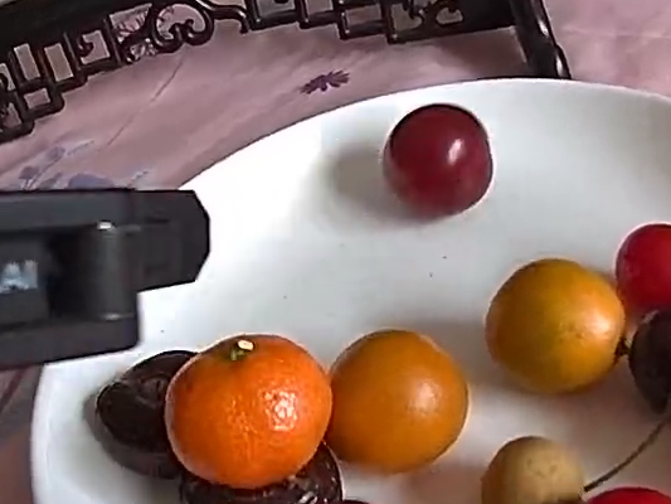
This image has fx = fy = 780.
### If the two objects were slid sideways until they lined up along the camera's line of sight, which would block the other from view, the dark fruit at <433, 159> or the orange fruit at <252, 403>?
The orange fruit.

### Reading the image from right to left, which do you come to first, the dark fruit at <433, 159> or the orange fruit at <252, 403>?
The dark fruit.

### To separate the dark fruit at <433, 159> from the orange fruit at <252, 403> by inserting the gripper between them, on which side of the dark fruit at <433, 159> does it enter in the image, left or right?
Left.

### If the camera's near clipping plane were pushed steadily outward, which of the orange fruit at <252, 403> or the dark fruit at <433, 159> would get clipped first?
The orange fruit.

